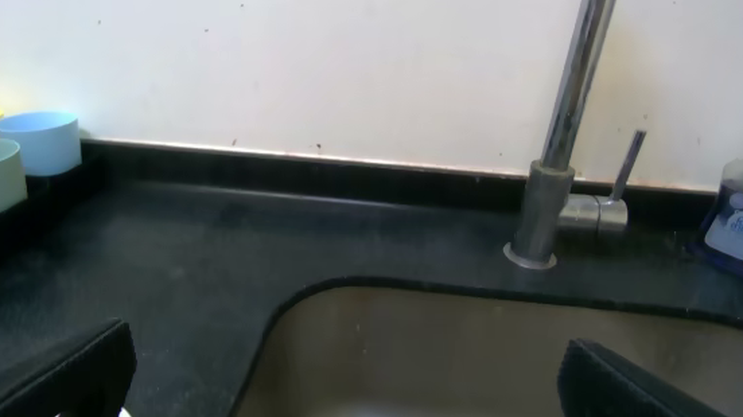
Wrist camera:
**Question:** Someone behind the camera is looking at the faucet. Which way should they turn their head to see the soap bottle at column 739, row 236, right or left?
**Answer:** right

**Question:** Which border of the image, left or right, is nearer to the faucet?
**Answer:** right

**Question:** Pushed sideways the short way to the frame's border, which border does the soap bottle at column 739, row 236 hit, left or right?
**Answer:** right

